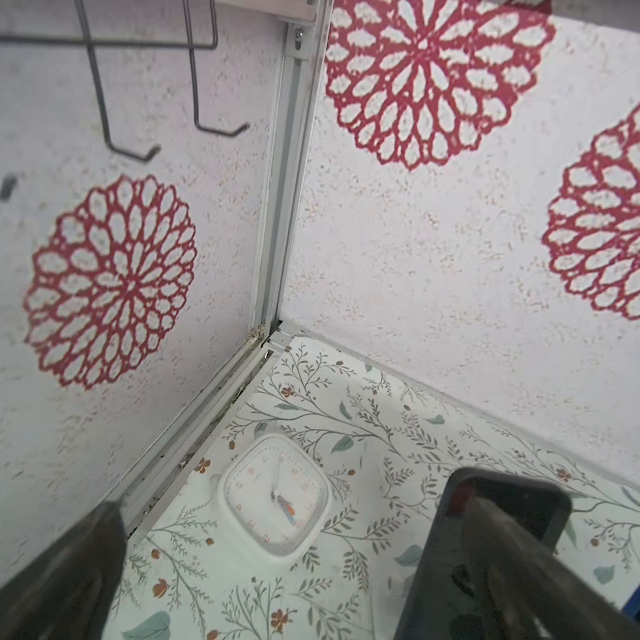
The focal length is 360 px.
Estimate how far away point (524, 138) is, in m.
0.33
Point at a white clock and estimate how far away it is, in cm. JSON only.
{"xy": [273, 496], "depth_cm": 30.8}
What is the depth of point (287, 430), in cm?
39.7
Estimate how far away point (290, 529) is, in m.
0.29
